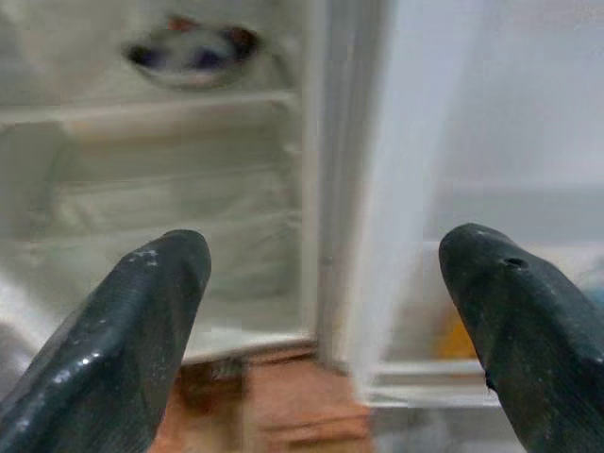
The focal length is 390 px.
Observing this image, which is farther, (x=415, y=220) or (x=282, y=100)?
(x=282, y=100)

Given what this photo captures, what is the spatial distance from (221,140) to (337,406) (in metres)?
0.54

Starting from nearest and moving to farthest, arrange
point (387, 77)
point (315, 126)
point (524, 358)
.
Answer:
point (524, 358) → point (387, 77) → point (315, 126)

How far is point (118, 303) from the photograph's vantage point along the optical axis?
0.06 metres

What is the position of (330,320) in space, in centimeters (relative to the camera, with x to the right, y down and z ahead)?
(3.6, 13.1, 52.7)

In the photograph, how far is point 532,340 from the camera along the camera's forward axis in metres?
0.07

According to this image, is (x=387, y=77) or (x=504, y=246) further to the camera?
(x=387, y=77)

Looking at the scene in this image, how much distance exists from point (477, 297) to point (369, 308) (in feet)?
1.04

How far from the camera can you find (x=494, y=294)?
76mm

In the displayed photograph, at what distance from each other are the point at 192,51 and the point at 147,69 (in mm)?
54

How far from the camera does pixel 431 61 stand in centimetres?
20.3

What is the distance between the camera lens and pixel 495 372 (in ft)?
0.25

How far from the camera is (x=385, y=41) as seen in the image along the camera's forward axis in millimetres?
240

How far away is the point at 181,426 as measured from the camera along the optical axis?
78.5 centimetres

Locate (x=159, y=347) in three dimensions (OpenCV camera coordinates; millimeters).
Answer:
(-26, 22, 69)

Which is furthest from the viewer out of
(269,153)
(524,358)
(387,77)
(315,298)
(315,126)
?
(269,153)

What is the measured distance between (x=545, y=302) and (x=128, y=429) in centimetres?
7.2

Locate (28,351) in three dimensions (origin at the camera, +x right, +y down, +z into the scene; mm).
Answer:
(-384, 177, 535)

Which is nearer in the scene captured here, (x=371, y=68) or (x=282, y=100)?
(x=371, y=68)

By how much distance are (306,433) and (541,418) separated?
0.69m

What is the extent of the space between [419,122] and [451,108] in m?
0.03

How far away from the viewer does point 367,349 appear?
42.6 centimetres

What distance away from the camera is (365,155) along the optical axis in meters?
0.32
